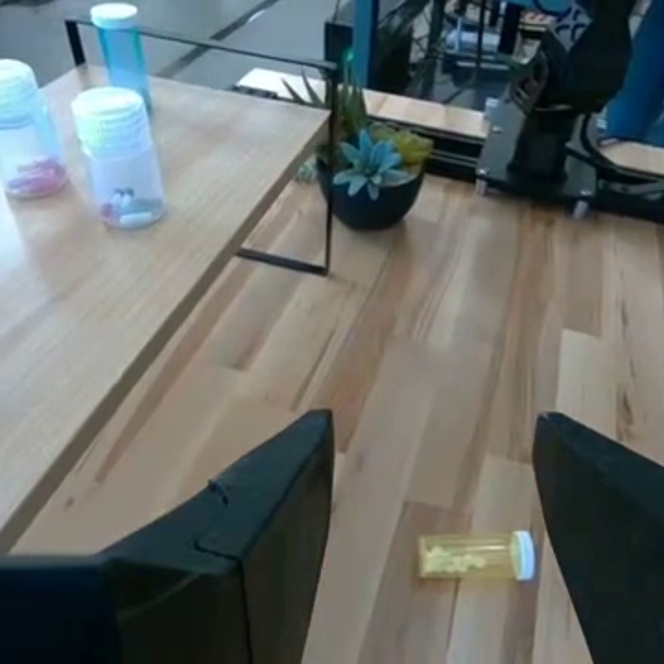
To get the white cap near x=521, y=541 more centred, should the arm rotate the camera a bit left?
no
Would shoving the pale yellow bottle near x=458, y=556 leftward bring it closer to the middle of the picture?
yes
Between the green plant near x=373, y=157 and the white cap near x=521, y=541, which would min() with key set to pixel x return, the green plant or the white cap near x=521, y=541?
the green plant
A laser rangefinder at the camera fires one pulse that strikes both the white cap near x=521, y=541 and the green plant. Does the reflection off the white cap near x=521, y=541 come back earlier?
yes
